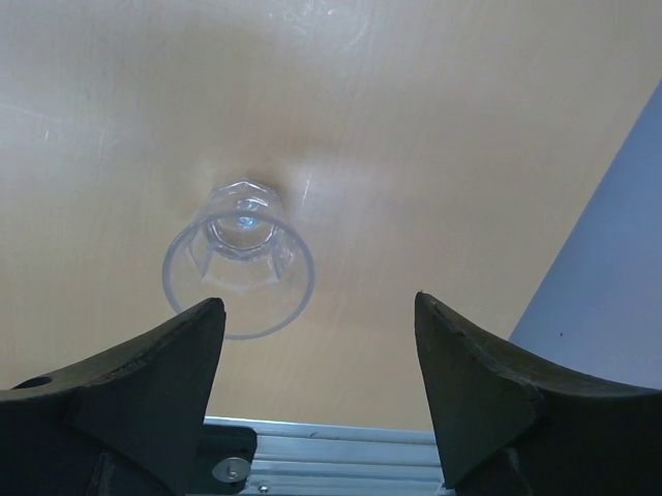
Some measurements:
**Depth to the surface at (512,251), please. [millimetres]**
Approx. 284 mm.

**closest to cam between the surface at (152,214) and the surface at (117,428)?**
The surface at (117,428).

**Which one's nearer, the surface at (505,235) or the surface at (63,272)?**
The surface at (63,272).

